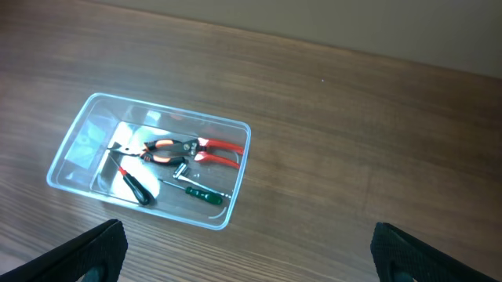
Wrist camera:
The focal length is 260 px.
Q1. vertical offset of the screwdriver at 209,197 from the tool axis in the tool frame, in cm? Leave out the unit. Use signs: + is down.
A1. 22.6

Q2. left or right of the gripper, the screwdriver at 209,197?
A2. left

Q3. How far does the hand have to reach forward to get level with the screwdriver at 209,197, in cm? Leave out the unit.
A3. 32.0

